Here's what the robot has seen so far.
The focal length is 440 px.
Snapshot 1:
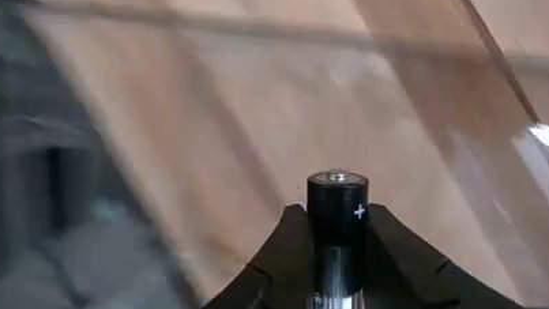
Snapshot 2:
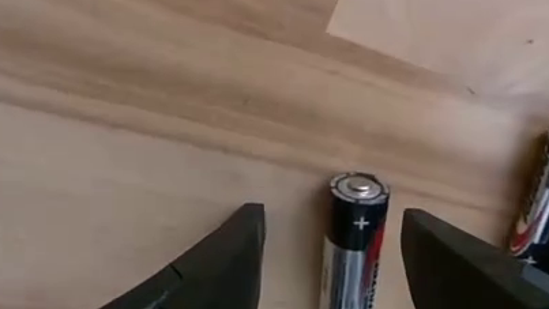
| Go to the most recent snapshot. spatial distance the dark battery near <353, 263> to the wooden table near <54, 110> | 73 millimeters |
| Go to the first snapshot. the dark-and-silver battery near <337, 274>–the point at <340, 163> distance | 133 millimeters |
